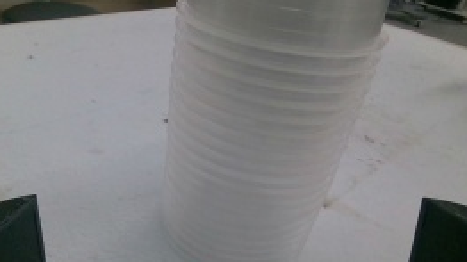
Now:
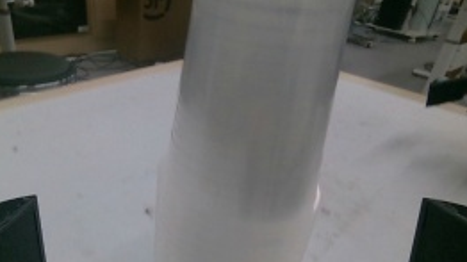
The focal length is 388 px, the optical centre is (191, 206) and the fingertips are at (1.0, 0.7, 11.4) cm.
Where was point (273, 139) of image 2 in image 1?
out of view
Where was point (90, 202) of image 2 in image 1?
[103, 108]
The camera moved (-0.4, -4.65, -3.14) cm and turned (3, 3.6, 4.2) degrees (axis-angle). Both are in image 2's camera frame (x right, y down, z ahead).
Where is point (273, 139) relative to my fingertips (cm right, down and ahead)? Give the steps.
Same point in image 1: out of view, so can't triangulate
Depth by eye ≈ 13.1 cm
Right of the camera = (x - centre x) * depth / focal length = (273 - 191) * 13.1 / 388 = 2.8 cm
Down from the camera = (y - centre y) * depth / focal length = (139 - 206) * 13.1 / 388 = -2.3 cm
Offset = (right, down, depth) - fingertips = (2.8, -2.3, 13.1) - (1.0, 0.7, 11.4) = (1.8, -3.0, 1.7) cm
Would closing now pinch that exact spot? no
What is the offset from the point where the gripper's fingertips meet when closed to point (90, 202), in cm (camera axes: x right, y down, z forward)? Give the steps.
Same point in image 1: (103, 108)
Lens distortion: small
Corrected for the turn = (103, 108) rotated by (-3, -3.6, -4.2) degrees = (72, 135)
Shift in y = 135 - 202 = -67 px
Pixels from centre = 135 - 206 = -71 px
Depth = (focal length * move down - pixels from centre * move ahead) / shift = (388 * (-4.65) - (-71) * (-3.14)) / (-67) = (-1804.2 - 222.94) / (-67) = -2027.14 / (-67) = 30.3 cm
Right of the camera = (x - centre x) * depth / focal length = (90 - 191) * 30.3 / 388 = -7.9 cm
Down from the camera = (y - centre y) * depth / focal length = (202 - 206) * 30.3 / 388 = -0.3 cm
Offset = (right, down, depth) - fingertips = (-7.9, -0.3, 30.3) - (1.0, 0.7, 11.4) = (-8.9, -1.0, 18.9) cm
Would closing now pinch that exact spot? no
